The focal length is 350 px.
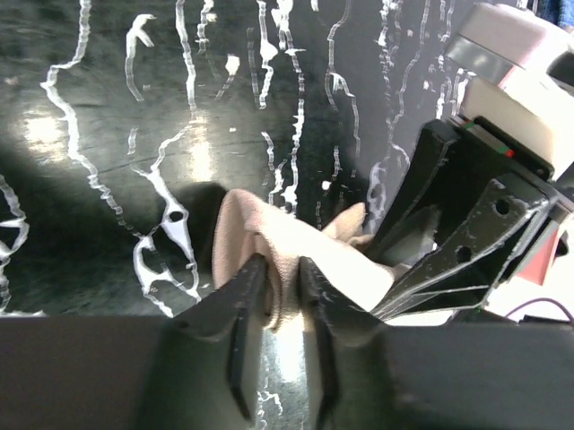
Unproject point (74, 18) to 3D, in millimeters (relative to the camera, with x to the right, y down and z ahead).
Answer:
(-62, -58, 101)

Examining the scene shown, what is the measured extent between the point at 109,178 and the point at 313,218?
11.7cm

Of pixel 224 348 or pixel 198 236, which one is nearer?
pixel 224 348

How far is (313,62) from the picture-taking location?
0.578 ft

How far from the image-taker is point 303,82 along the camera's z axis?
174 millimetres

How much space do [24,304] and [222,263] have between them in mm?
71

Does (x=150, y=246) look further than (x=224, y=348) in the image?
Yes

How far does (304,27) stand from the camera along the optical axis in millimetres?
166

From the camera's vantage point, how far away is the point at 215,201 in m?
0.152

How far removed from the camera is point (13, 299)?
0.106 m

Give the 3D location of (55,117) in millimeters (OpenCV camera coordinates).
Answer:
(-69, -30, 103)

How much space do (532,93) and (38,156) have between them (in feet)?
0.568

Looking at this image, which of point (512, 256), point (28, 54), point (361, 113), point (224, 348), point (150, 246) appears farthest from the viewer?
point (361, 113)

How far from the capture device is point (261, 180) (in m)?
0.169

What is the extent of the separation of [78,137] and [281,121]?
9.0 centimetres

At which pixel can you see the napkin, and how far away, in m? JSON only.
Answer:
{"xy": [261, 225], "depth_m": 0.141}

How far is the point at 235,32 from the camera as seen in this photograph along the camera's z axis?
140 millimetres

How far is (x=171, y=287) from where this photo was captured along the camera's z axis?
146mm
